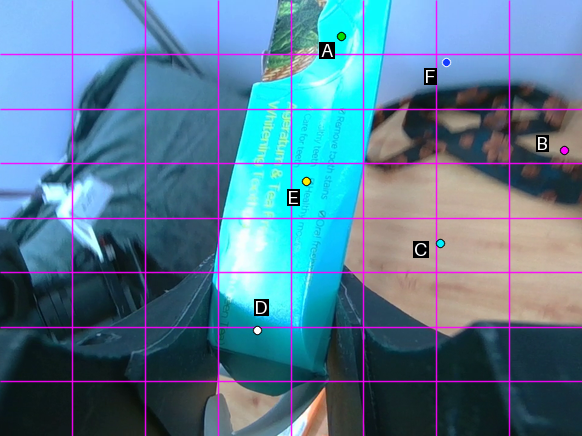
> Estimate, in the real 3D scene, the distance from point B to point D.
Roughly 24.9 inches.
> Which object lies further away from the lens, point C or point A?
Point C.
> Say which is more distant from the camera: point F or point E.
Point F.
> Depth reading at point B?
Roughly 22.7 inches.
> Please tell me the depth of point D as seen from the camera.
Roughly 4.2 inches.
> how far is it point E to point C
Roughly 21.0 inches.
